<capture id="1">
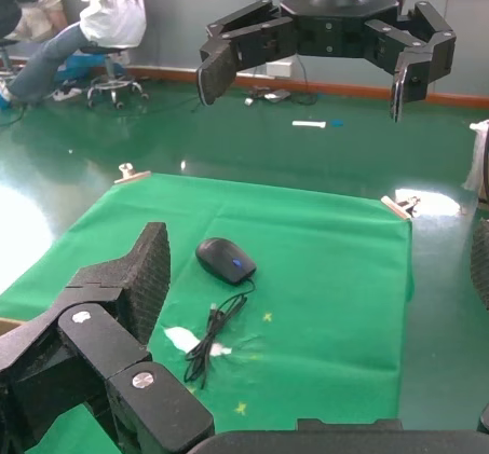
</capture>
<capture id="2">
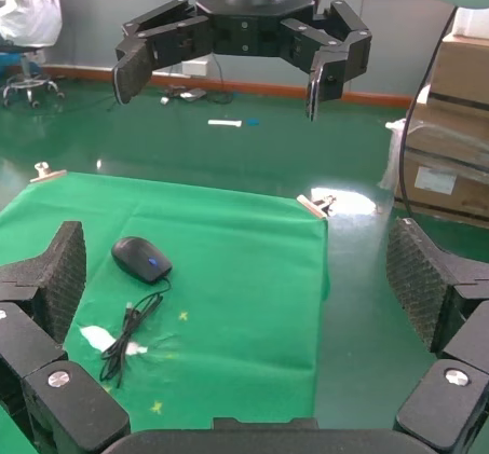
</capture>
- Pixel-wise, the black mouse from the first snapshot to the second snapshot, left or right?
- Left.
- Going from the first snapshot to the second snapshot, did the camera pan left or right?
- Right.
